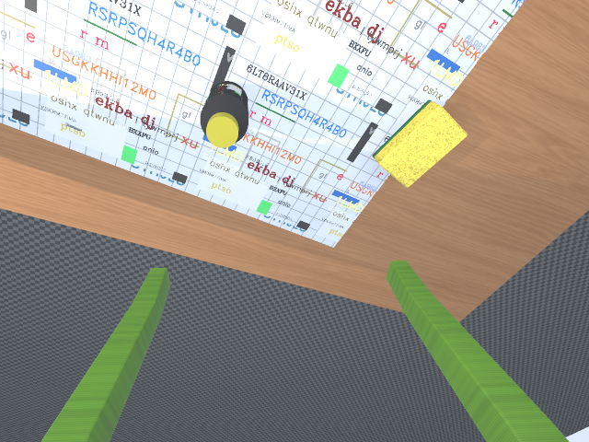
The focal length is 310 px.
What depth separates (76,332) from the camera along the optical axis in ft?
6.263

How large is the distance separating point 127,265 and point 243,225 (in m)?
1.472

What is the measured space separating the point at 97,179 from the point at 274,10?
1.014 feet

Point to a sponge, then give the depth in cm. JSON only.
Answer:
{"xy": [420, 144], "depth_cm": 40.6}

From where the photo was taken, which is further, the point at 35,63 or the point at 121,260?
the point at 121,260

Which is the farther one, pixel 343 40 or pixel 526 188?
pixel 526 188

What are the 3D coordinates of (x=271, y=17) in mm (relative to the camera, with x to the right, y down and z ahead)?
(-26, -217, 329)

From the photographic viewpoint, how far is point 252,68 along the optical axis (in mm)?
354

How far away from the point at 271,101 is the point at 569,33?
1.122 feet

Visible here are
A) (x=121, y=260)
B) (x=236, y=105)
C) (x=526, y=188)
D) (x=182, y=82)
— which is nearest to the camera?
(x=236, y=105)

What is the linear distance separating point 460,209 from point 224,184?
0.365 metres

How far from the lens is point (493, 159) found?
470 mm

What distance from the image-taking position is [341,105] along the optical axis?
39.4cm

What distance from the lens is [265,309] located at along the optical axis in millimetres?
1989

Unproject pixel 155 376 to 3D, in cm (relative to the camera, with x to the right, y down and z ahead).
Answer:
(-107.2, 119.5, 228.4)

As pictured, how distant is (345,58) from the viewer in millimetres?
364

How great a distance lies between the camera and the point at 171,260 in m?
1.664

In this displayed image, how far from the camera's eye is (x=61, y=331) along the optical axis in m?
1.882

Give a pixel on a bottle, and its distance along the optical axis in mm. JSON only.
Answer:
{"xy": [225, 114], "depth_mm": 280}
